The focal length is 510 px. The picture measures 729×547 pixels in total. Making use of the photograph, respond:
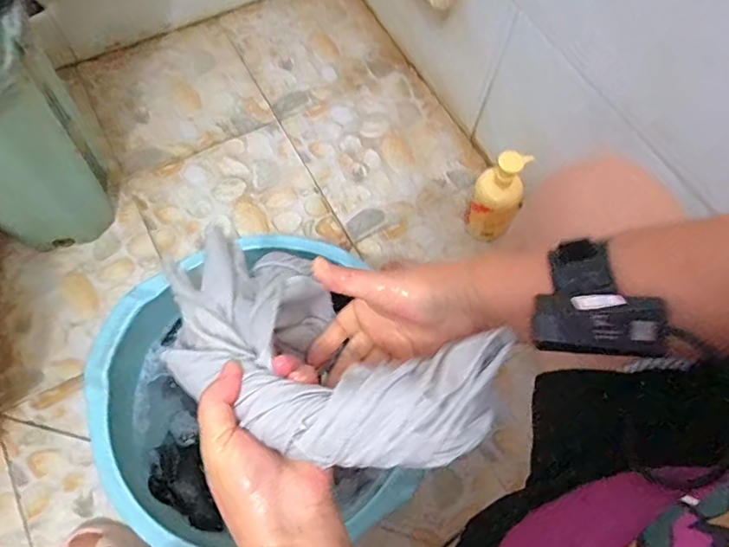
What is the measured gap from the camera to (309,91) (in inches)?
41.06

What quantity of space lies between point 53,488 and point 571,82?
3.033ft

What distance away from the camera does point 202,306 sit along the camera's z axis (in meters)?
0.358

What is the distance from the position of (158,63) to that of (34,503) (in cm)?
80.9

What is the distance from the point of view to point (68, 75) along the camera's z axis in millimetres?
998

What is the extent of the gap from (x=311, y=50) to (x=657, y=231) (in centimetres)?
93.5

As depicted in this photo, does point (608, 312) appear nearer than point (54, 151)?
Yes

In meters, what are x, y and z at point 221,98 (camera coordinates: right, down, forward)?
(-0.283, -0.347, 1.012)

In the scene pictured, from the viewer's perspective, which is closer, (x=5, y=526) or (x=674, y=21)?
(x=674, y=21)

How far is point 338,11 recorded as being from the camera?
3.712 ft

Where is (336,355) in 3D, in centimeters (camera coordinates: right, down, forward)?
(-2.3, 6.6, 41.2)

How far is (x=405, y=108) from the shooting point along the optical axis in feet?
3.352

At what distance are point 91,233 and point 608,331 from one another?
2.621 ft

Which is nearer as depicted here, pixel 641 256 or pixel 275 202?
pixel 641 256

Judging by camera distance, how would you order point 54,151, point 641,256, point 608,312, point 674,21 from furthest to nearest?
point 54,151
point 674,21
point 641,256
point 608,312

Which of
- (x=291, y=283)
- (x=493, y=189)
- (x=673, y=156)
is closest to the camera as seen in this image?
(x=291, y=283)

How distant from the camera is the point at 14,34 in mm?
578

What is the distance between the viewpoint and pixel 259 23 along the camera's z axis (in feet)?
3.627

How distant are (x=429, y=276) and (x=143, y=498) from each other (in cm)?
44.1

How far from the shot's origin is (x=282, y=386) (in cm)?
29.5

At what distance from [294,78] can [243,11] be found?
215mm

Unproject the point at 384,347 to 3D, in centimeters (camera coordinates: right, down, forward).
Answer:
(1.6, 5.8, 40.0)

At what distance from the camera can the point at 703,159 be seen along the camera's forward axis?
1.956ft
